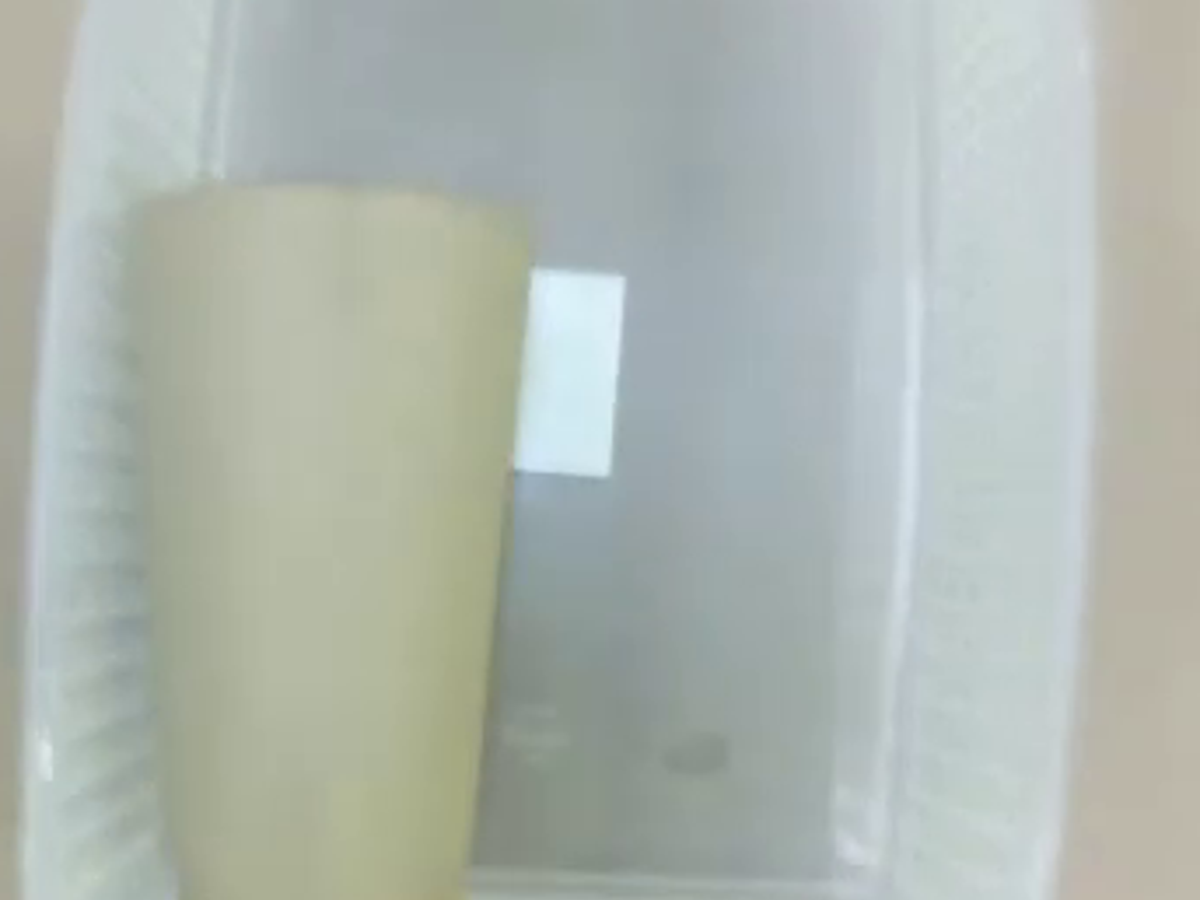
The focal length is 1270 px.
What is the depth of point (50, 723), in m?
0.246
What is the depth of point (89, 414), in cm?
25.0
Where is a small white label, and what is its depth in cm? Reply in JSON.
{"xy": [572, 369], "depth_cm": 31.6}
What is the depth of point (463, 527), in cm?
24.9
